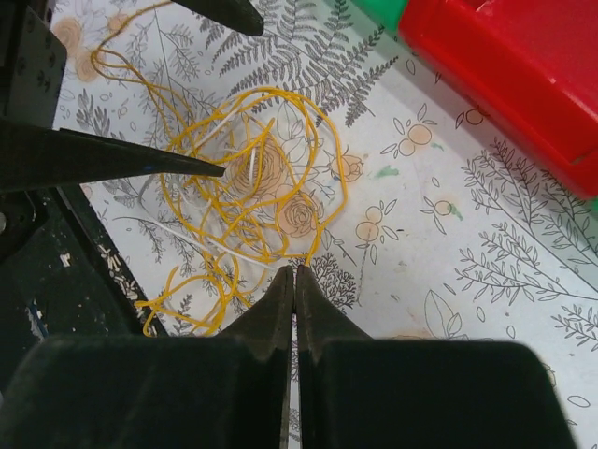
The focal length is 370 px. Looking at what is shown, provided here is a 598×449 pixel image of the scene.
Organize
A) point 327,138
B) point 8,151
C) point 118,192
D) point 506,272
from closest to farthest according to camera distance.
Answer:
1. point 8,151
2. point 506,272
3. point 327,138
4. point 118,192

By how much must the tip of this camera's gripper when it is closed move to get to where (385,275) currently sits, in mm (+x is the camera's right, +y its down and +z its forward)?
(48, 6, 51)

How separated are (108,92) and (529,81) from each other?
0.903 feet

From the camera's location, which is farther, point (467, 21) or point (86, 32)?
point (86, 32)

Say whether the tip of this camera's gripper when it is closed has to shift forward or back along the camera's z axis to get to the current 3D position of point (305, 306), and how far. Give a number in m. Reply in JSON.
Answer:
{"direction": "back", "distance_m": 0.049}

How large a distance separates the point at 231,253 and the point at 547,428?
20.9cm

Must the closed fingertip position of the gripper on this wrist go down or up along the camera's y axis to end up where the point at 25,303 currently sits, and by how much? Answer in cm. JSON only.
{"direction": "down", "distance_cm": 3.8}

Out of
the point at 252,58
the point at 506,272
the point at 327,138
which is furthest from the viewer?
the point at 252,58

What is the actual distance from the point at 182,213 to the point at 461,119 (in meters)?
0.179

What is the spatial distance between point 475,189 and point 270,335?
6.10 inches

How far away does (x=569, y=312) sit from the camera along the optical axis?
17.3cm

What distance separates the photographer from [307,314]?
9.4cm

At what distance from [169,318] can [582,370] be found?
226mm

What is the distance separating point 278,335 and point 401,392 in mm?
52

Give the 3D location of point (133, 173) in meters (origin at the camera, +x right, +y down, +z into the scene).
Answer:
(-0.064, -0.021, 0.141)

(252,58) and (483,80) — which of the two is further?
(252,58)

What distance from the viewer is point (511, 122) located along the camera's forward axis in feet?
0.529

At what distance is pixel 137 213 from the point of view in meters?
0.255

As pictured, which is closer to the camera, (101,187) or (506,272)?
(506,272)

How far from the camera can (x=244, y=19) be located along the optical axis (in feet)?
0.573

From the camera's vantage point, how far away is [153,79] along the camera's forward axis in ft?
0.870

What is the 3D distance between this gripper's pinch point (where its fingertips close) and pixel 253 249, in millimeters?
81

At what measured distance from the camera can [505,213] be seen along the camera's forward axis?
0.610 ft

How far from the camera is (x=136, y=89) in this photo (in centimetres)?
26.9

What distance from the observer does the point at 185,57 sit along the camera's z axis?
259 mm

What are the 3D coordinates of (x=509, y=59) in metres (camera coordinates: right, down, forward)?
(0.089, -0.071, 0.153)

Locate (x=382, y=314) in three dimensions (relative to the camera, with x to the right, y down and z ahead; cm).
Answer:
(4.5, 4.6, 19.8)
